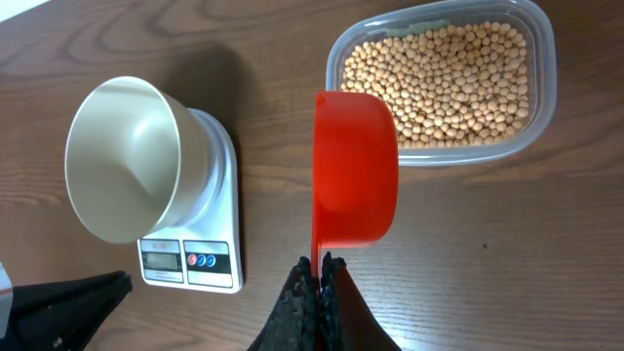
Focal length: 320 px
Is the scoop seen at column 356, row 152 found to the left or right of the white scale seen at column 189, row 253 in this wrist-cam image?

right

The white scale seen at column 189, row 253 won't move. To reach it, does the scoop seen at column 356, row 152 go up or down in the image?

down

Does the scoop seen at column 356, row 152 have a width below 0.5 inches? Yes or no?

no

To get to the white scale seen at column 189, row 253, which way along the depth axis does the scoop seen at column 356, row 152 move, closer to the camera or farther from it?

farther

